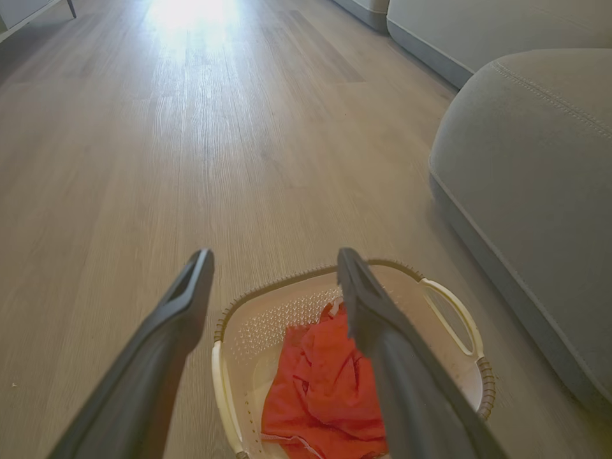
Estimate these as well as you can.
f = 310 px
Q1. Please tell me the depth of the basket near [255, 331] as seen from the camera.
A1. In camera coordinates, the basket near [255, 331] has a depth of 0.453 meters.

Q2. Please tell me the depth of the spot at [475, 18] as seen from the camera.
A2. In camera coordinates, the spot at [475, 18] has a depth of 1.015 meters.

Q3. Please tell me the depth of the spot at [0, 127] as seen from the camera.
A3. In camera coordinates, the spot at [0, 127] has a depth of 0.959 meters.

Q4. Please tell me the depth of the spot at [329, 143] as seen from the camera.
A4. In camera coordinates, the spot at [329, 143] has a depth of 0.945 meters.

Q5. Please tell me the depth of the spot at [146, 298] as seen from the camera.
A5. In camera coordinates, the spot at [146, 298] has a depth of 0.570 meters.

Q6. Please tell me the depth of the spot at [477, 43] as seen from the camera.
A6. In camera coordinates, the spot at [477, 43] has a depth of 1.020 meters.

